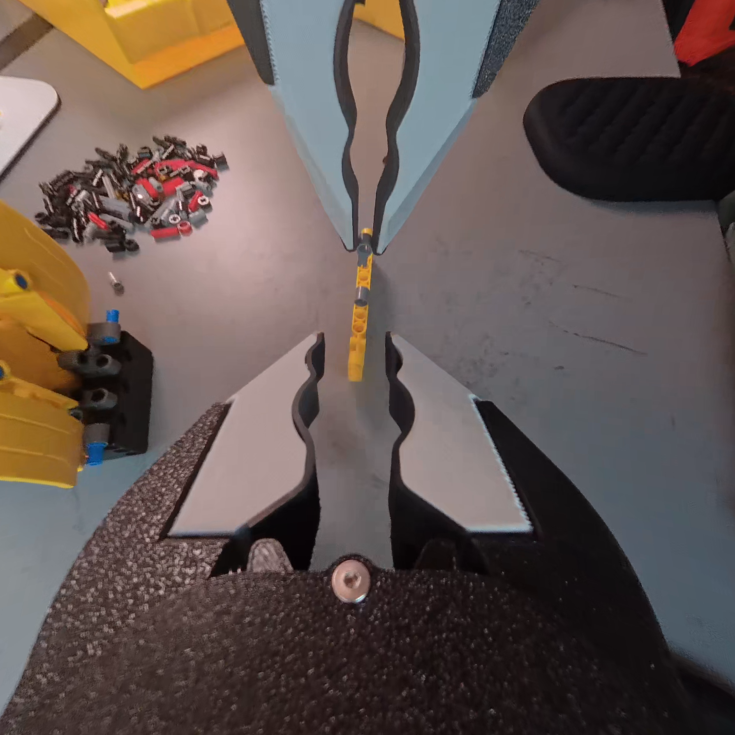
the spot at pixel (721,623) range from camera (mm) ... 145
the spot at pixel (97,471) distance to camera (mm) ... 154
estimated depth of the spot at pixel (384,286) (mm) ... 209
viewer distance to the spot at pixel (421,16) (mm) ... 89
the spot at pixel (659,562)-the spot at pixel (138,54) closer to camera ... spot at pixel (659,562)
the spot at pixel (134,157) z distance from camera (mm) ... 237
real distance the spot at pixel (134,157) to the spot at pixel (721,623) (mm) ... 424
